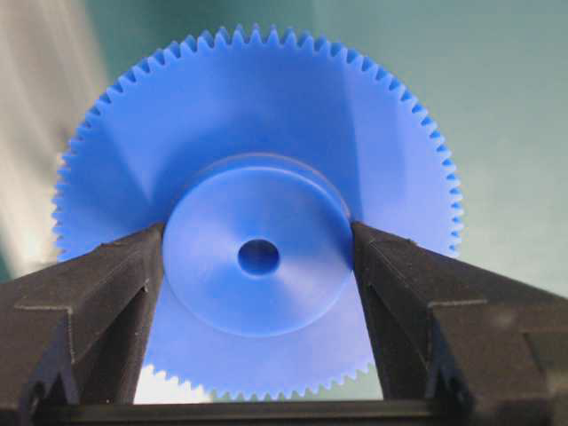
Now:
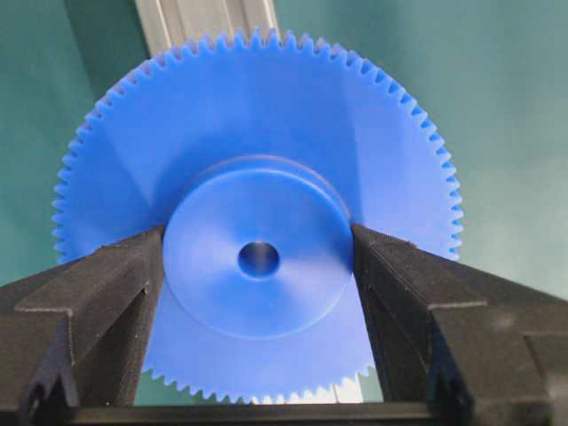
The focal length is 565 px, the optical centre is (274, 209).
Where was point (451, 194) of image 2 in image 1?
moved
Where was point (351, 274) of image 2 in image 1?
moved
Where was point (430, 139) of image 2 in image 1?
moved
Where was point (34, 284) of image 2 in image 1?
on the gripper
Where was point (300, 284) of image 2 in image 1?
moved
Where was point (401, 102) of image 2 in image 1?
moved
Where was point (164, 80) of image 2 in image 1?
moved
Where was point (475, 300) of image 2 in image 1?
on the gripper
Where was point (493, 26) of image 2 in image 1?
out of view
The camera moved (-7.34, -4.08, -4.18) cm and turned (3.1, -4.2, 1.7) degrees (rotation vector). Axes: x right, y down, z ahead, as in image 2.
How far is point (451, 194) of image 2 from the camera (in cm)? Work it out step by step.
Same point in image 1: it moved, so can't triangulate
Depth ~ 16.8 cm
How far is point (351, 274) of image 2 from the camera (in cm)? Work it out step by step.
Same point in image 1: it moved, so can't triangulate
Depth ~ 15.8 cm
